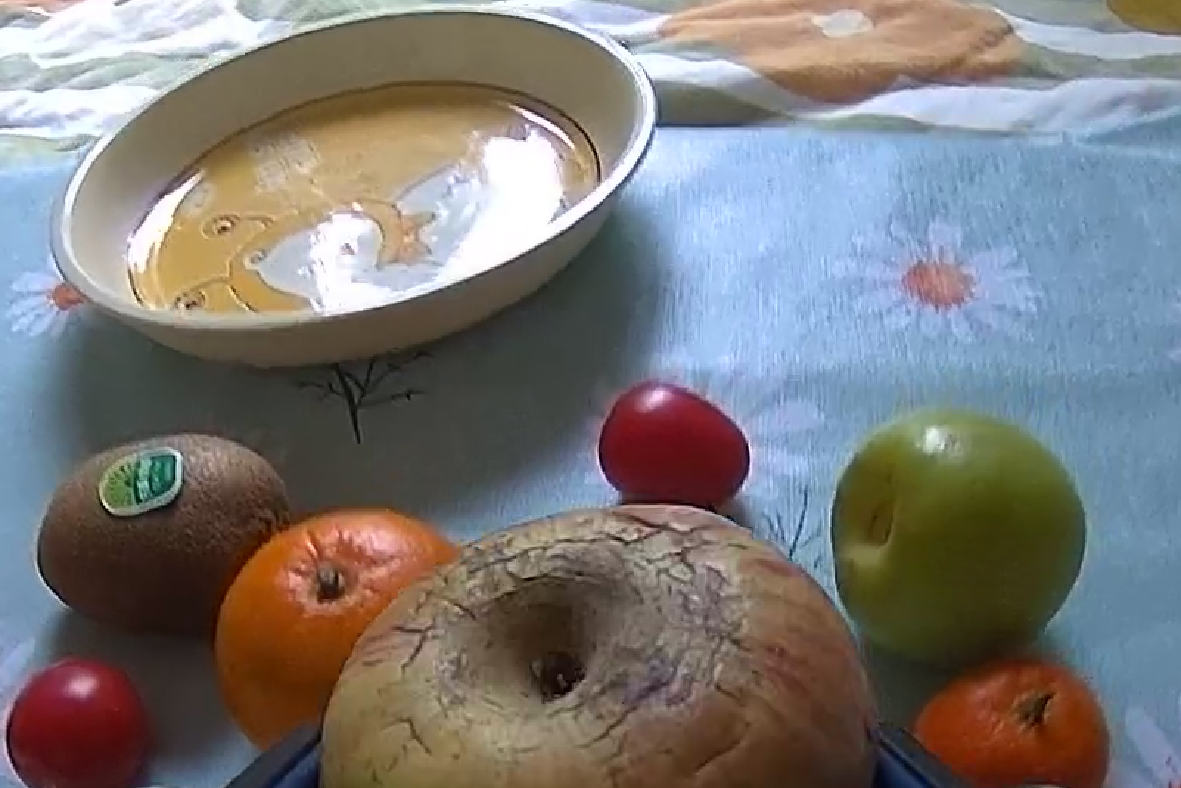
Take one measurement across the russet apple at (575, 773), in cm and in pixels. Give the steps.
Physical size ≈ 5.9 cm
Edges: (322, 773), (872, 773)
Size in the image = 872 − 322 = 550 px
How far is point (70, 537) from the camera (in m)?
0.24
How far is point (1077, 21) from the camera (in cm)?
82.9
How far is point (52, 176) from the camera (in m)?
0.42
